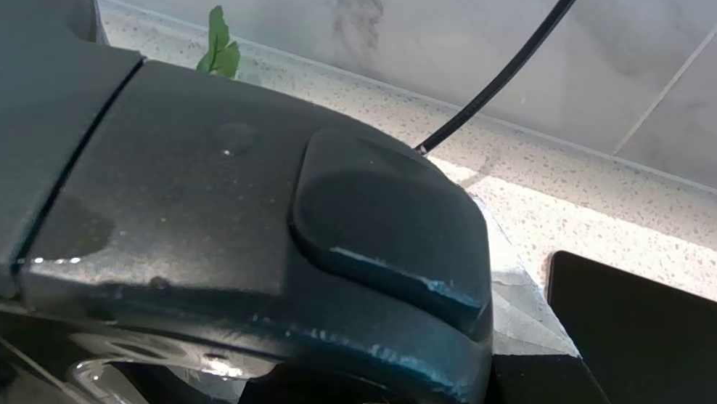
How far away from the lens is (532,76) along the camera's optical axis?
1.119 ft

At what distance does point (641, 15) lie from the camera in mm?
295

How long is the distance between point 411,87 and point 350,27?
0.065 m

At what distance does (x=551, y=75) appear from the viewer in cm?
33.7

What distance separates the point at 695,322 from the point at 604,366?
0.091 metres

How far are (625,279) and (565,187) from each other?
84mm

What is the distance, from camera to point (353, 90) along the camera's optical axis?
383 mm

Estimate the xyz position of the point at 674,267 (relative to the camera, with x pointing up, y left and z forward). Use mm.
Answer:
(-51, -246, 361)

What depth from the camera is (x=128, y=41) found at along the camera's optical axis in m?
0.399

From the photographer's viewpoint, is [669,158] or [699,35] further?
[669,158]

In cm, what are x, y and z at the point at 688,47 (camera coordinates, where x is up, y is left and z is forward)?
(9.7, -20.8, 30.0)

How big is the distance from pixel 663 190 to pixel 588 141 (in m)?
0.074

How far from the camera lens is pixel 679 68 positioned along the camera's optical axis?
31.0 cm

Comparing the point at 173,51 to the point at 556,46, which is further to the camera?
the point at 173,51

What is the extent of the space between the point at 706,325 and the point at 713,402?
0.057 m

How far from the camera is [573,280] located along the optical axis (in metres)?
0.339

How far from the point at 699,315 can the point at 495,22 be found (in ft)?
0.843

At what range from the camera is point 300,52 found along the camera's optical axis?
0.376 m

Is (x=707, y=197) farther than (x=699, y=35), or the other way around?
(x=707, y=197)

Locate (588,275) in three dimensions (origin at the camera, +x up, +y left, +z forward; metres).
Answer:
(-0.054, -0.170, 0.344)

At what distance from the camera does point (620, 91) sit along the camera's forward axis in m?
0.332
